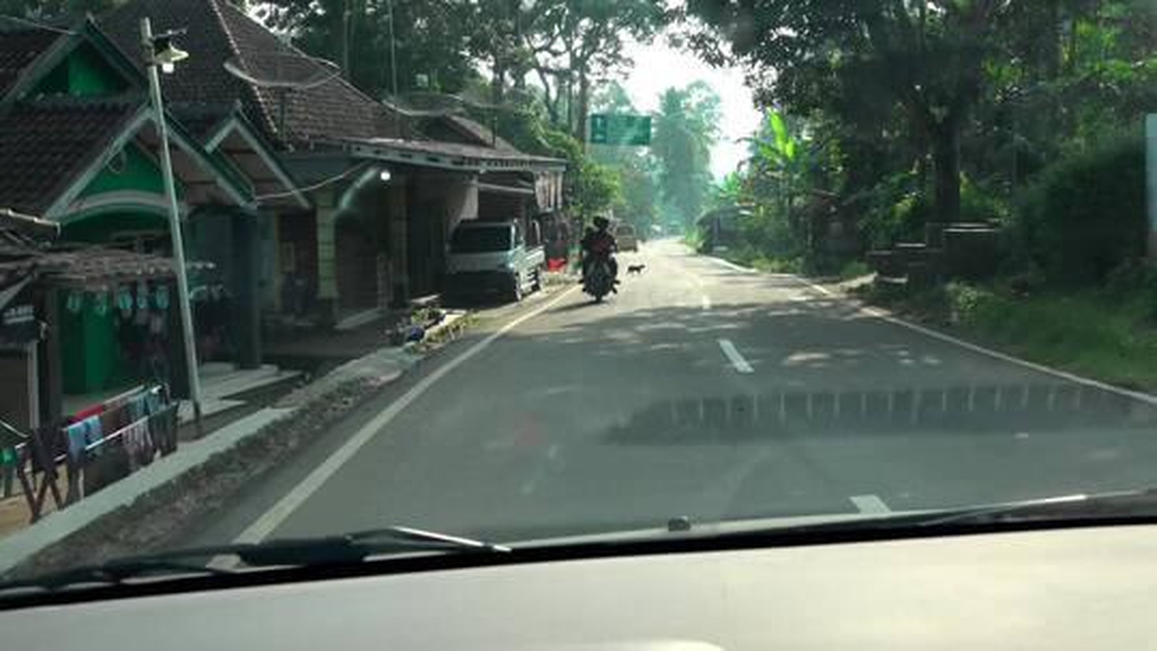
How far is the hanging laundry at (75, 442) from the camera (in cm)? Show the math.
Endpoints: (73, 422), (77, 457)
Real size ≈ 20.6 cm
Apparent size = sqrt((77 - 73)^2 + (457 - 422)^2) = 35 px
Focal length ≈ 1250 px
Distance from the camera = focal length * real size / apparent size = 1250 * 20.6 / 35 = 735.7 cm
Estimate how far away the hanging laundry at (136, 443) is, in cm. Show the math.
Endpoints: (133, 423), (144, 466)
Real size ≈ 29.4 cm
Apparent size = sqrt((144 - 133)^2 + (466 - 423)^2) = 44 px
Distance from the camera = focal length * real size / apparent size = 1250 * 29.4 / 44 = 835.2 cm
